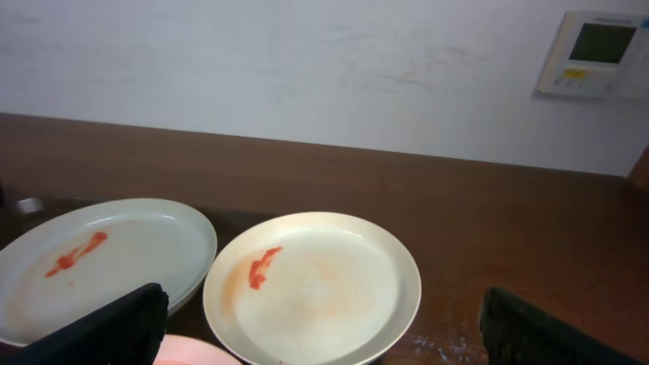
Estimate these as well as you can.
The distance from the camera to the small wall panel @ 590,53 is 518 mm.
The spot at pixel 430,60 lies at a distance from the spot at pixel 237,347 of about 501 mm.
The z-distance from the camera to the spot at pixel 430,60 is 541 mm.
